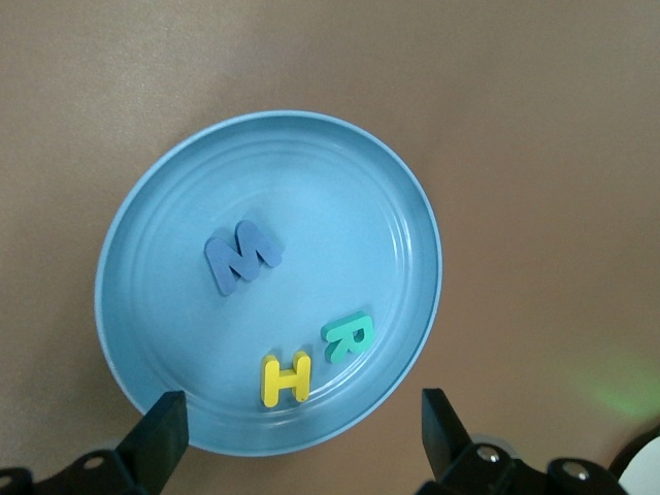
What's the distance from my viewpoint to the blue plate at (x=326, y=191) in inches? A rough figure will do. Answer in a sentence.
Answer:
The distance between the lens and the blue plate is 10 inches.
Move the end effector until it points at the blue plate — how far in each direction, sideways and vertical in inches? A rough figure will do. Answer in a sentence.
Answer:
Relative to where the gripper currently aims, the blue plate lies 0 inches right and 3 inches up.
